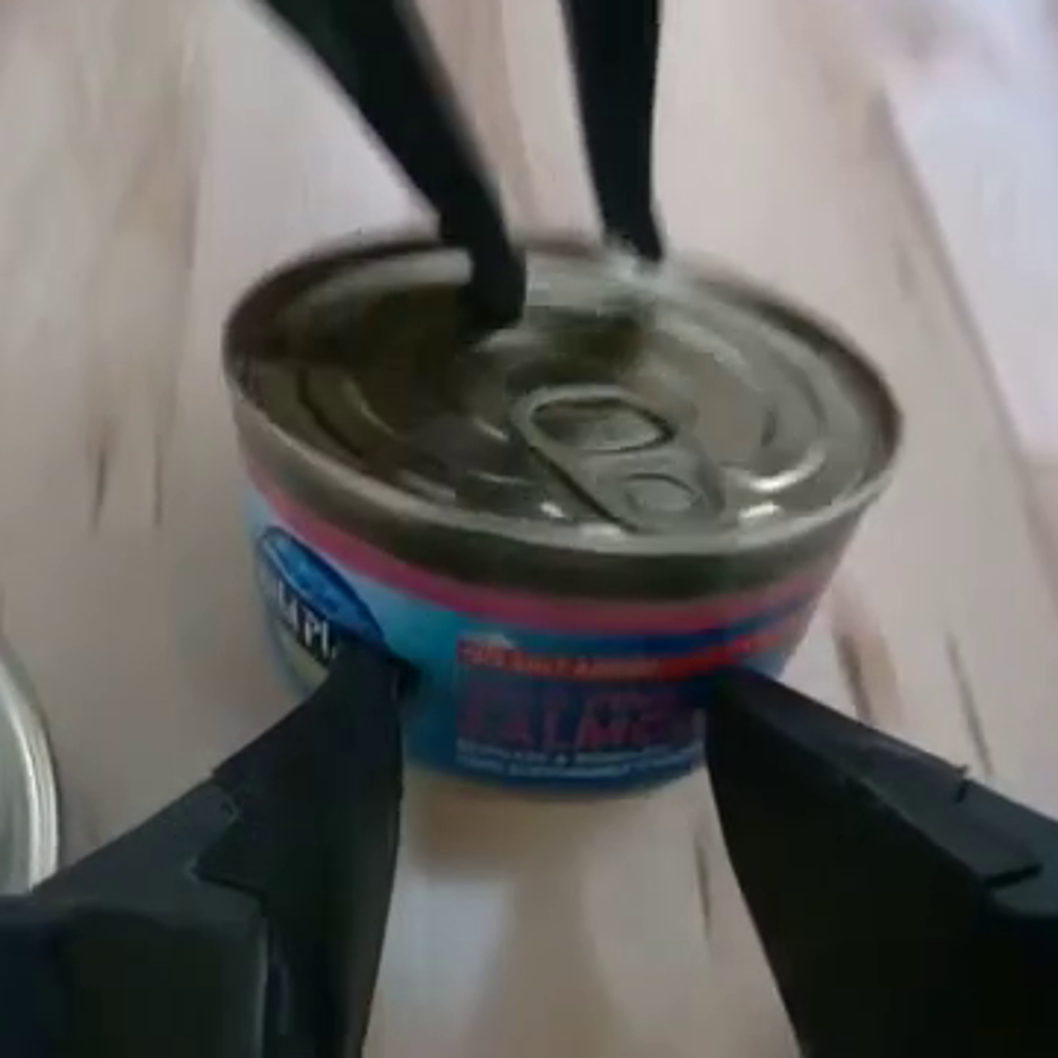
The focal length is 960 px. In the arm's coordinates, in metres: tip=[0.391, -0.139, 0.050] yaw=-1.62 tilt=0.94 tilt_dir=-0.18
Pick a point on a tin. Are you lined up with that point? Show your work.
Tin: at (562, 495)
Going straight down, the gripper lands at: (560, 699)
Offset right in the picture ~ -0.004 m
Offset up in the picture ~ 0.017 m
Picture right, in the arm's axes = (cos(yaw), sin(yaw)) = (cos(-1.62), sin(-1.62)) = (-0.049, -0.999)
Picture up, in the arm's axes = (-sin(yaw), cos(yaw)) = (0.999, -0.049)
Move = offset right * picture right + offset up * picture up = -0.004 * (-0.049, -0.999) + 0.017 * (0.999, -0.049) = (0.017, 0.003) m
Target = tip + move = (0.391, -0.139) + (0.017, 0.003) = (0.408, -0.136) m
Length of the move = sqrt(0.017**2 + 0.003**2) = 0.017 m
Lined up (within 0.02 m)? 0.017 < 0.02, so yes
